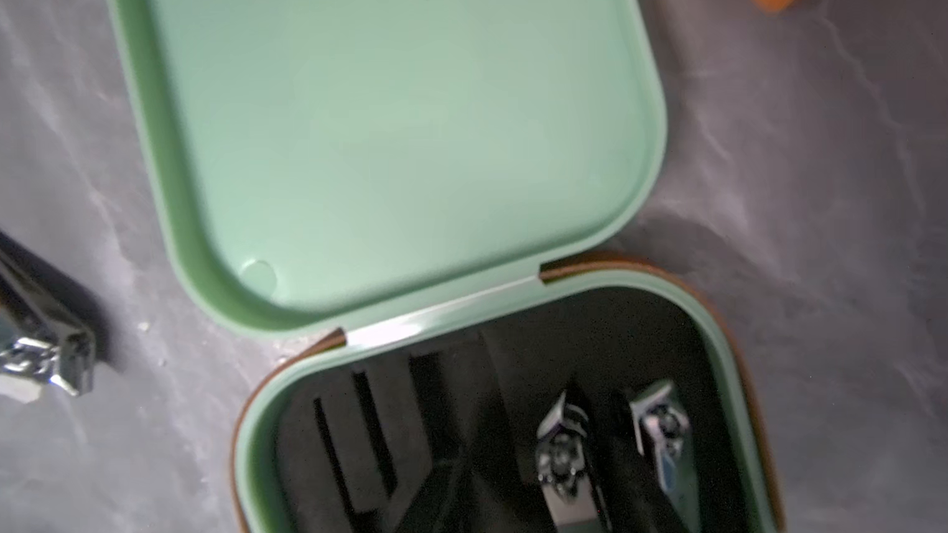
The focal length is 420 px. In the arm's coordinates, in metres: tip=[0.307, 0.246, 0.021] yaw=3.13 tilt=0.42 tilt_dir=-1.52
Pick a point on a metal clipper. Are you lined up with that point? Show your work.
Metal clipper: pixel (571, 481)
Going straight down, the gripper lands at: (519, 457)
Error right in the picture ≈ 0.012 m
Error up in the picture ≈ -0.002 m
Picture right, in the arm's axes = (cos(yaw), sin(yaw)) = (cos(3.13), sin(3.13)) = (-1.000, 0.012)
Picture up, in the arm's axes = (-sin(yaw), cos(yaw)) = (-0.012, -1.000)
Move = error right · picture right + error up · picture up = 0.012 · (-1.000, 0.012) + (-0.002) · (-0.012, -1.000) = (-0.012, 0.002) m
Goal = tip + move = (0.307, 0.246) + (-0.012, 0.002) = (0.295, 0.248) m
Length of the move = √((-0.012)² + 0.002²) = 0.012 m
Lined up (within 0.02 m)? 0.012 < 0.02, so yes
